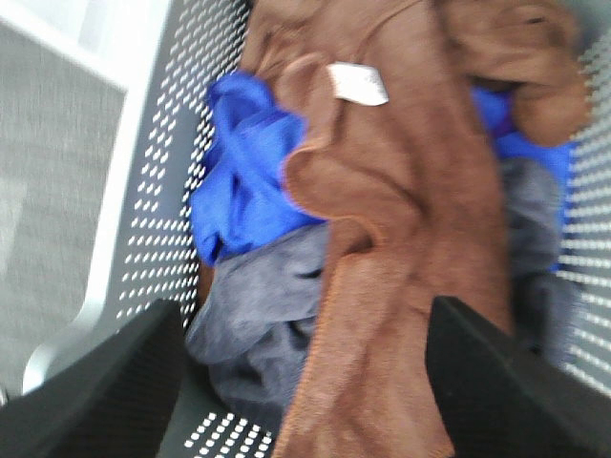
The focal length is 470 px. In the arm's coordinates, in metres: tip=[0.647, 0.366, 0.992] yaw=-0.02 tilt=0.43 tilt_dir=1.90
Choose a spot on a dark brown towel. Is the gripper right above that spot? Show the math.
Dark brown towel: at (400, 219)
Spot straight below the gripper: (338, 275)
Offset right in the picture ≈ 0.033 m
Offset up in the picture ≈ 0.032 m
Picture right, in the arm's axes = (cos(yaw), sin(yaw)) = (cos(-0.02), sin(-0.02)) = (1.000, -0.020)
Picture up, in the arm's axes = (-sin(yaw), cos(yaw)) = (0.020, 1.000)
Move = offset right * picture right + offset up * picture up = 0.033 * (1.000, -0.020) + 0.032 * (0.020, 1.000) = (0.034, 0.031) m
Goal = tip + move = (0.647, 0.366) + (0.034, 0.031) = (0.681, 0.397) m
Length of the move = sqrt(0.034^2 + 0.031^2) = 0.046 m
Lined up (within 0.02 m)? 0.046 >= 0.02, so no
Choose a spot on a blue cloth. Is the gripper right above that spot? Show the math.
Blue cloth: at (244, 181)
Spot straight below the gripper: (338, 275)
Offset right in the picture ≈ -0.065 m
Offset up in the picture ≈ 0.057 m
Picture right, in the arm's axes = (cos(yaw), sin(yaw)) = (cos(-0.02), sin(-0.02)) = (1.000, -0.020)
Picture up, in the arm's axes = (-sin(yaw), cos(yaw)) = (0.020, 1.000)
Move = offset right * picture right + offset up * picture up = -0.065 * (1.000, -0.020) + 0.057 * (0.020, 1.000) = (-0.064, 0.058) m
Goal = tip + move = (0.647, 0.366) + (-0.064, 0.058) = (0.583, 0.424) m
Length of the move = sqrt((-0.064)^2 + 0.058^2) = 0.086 m
Lined up (within 0.02 m)? 0.086 >= 0.02, so no
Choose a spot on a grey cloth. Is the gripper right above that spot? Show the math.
Grey cloth: at (263, 315)
Spot straight below the gripper: (338, 275)
Offset right in the picture ≈ -0.048 m
Offset up in the picture ≈ -0.028 m
Picture right, in the arm's axes = (cos(yaw), sin(yaw)) = (cos(-0.02), sin(-0.02)) = (1.000, -0.020)
Picture up, in the arm's axes = (-sin(yaw), cos(yaw)) = (0.020, 1.000)
Move = offset right * picture right + offset up * picture up = -0.048 * (1.000, -0.020) + (-0.028) * (0.020, 1.000) = (-0.049, -0.027) m
Goal = tip + move = (0.647, 0.366) + (-0.049, -0.027) = (0.598, 0.339) m
Length of the move = sqrt((-0.049)^2 + (-0.027)^2) = 0.056 m
Lined up (within 0.02 m)? 0.056 >= 0.02, so no
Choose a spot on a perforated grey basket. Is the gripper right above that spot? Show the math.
Perforated grey basket: at (157, 191)
Spot straight below the gripper: (338, 275)
Offset right in the picture ≈ -0.109 m
Offset up in the picture ≈ 0.047 m
Picture right, in the arm's axes = (cos(yaw), sin(yaw)) = (cos(-0.02), sin(-0.02)) = (1.000, -0.020)
Picture up, in the arm's axes = (-sin(yaw), cos(yaw)) = (0.020, 1.000)
Move = offset right * picture right + offset up * picture up = -0.109 * (1.000, -0.020) + 0.047 * (0.020, 1.000) = (-0.108, 0.049) m
Goal = tip + move = (0.647, 0.366) + (-0.108, 0.049) = (0.539, 0.415) m
Length of the move = sqrt((-0.108)^2 + 0.049^2) = 0.119 m
Lined up (within 0.02 m)? 0.119 >= 0.02, so no
